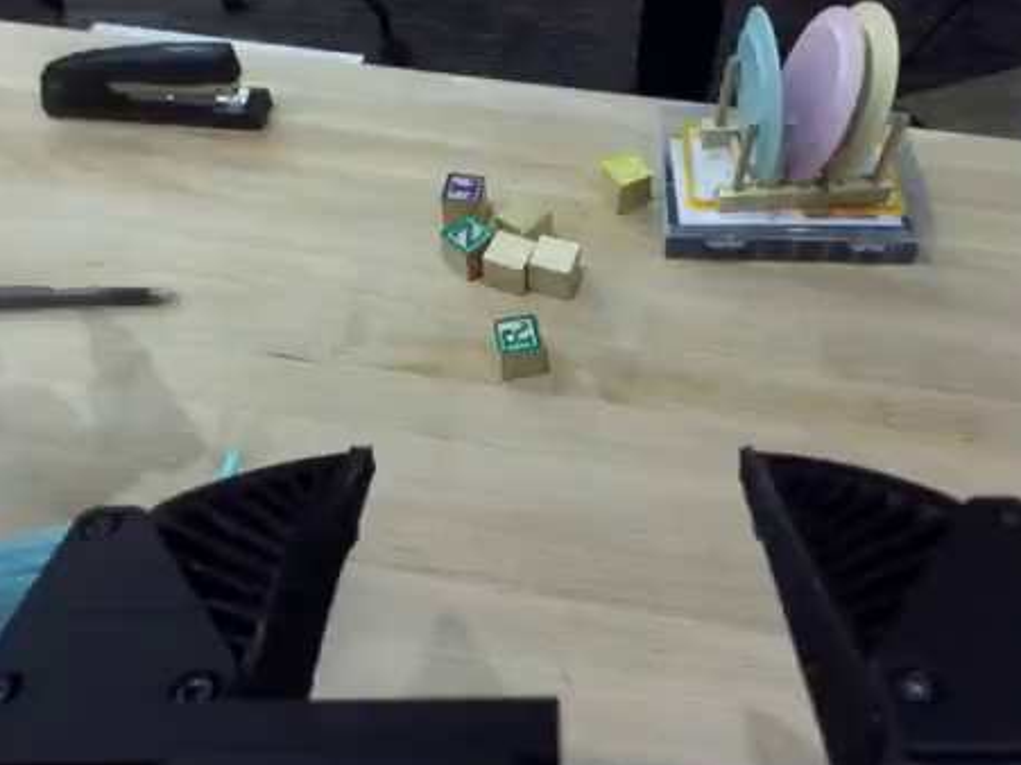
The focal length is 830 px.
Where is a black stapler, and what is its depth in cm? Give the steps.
Pixel: (159, 84)
Edges: (41, 86), (238, 86)
Size in pixels = 238 - 41 = 197 px
True size ≈ 16.3 cm
Depth = focal length · true size / size in pixels = 830 · 16.3 / 197 = 68.7 cm
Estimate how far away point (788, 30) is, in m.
2.201
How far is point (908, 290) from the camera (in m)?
0.605
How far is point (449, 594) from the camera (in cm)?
48.0
